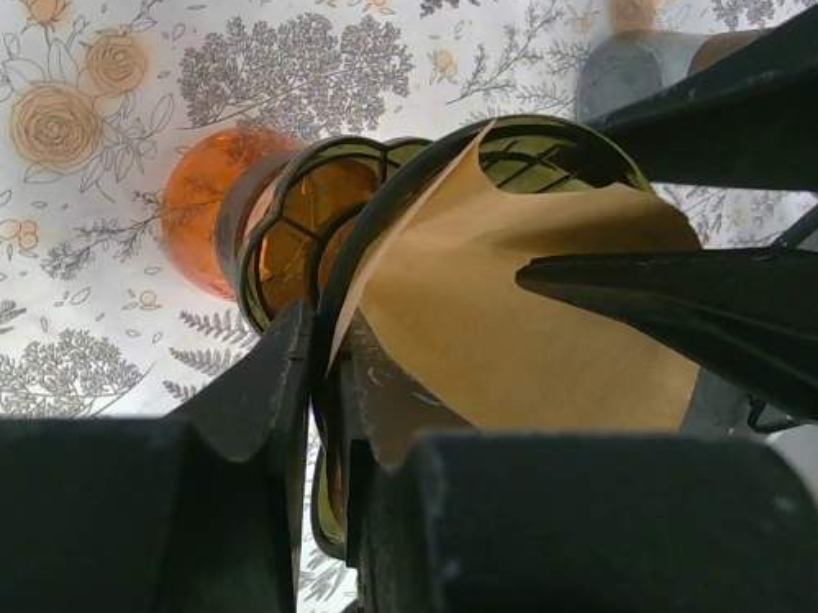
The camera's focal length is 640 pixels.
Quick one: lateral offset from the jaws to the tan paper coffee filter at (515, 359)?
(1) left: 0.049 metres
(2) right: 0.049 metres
(2) right: 0.049 metres
